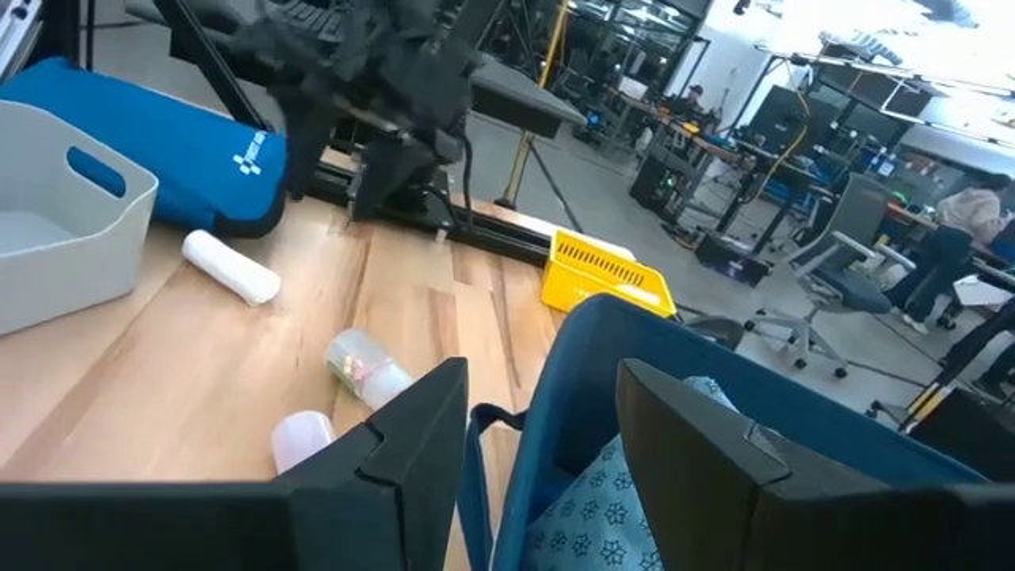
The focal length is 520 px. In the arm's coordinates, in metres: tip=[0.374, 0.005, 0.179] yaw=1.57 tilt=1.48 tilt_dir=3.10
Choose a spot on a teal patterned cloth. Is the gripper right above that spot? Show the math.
Teal patterned cloth: pixel (612, 490)
Going straight down, the gripper lands: below the picture
Error right in the picture ≈ 0.083 m
Error up in the picture ≈ 0.083 m
Picture right, in the arm's axes = (cos(yaw), sin(yaw)) = (cos(1.57), sin(1.57)) = (0.001, 1.000)
Picture up, in the arm's axes = (-sin(yaw), cos(yaw)) = (-1.000, 0.001)
Move = error right × picture right + error up × picture up = 0.083 × (0.001, 1.000) + 0.083 × (-1.000, 0.001) = (-0.083, 0.083) m
Target = tip + move = (0.374, 0.005) + (-0.083, 0.083) = (0.291, 0.088) m
Length of the move = √((-0.083)² + 0.083²) = 0.117 m
Lined up (within 0.02 m)? 0.117 ≥ 0.02, so no
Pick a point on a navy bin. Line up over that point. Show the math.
Navy bin: pixel (593, 362)
Going straight down, the gripper lands: below the picture
Error right in the picture ≈ 0.093 m
Error up in the picture ≈ 0.195 m
Picture right, in the arm's axes = (cos(yaw), sin(yaw)) = (cos(1.57), sin(1.57)) = (0.001, 1.000)
Picture up, in the arm's axes = (-sin(yaw), cos(yaw)) = (-1.000, 0.001)
Move = error right × picture right + error up × picture up = 0.093 × (0.001, 1.000) + 0.195 × (-1.000, 0.001) = (-0.195, 0.093) m
Target = tip + move = (0.374, 0.005) + (-0.195, 0.093) = (0.179, 0.098) m
Length of the move = √((-0.195)² + 0.093²) = 0.216 m
Already lined up (within 0.02 m)? 0.216 ≥ 0.02, so no
